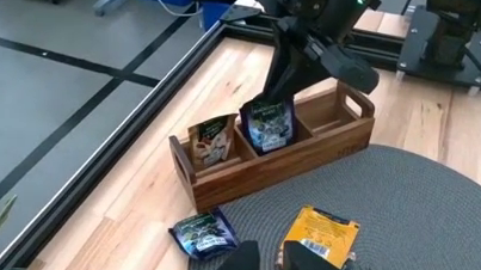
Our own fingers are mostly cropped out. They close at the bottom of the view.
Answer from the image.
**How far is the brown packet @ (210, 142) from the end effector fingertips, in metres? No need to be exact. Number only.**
0.36

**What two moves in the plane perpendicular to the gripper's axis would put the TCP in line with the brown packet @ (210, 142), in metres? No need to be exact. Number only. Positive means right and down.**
(-0.04, 0.05)

